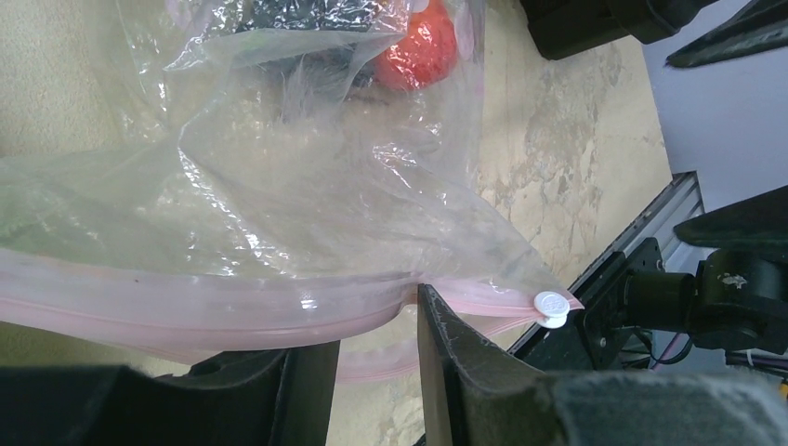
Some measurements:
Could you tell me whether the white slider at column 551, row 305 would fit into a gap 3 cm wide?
yes
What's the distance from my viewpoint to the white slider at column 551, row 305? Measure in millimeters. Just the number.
182
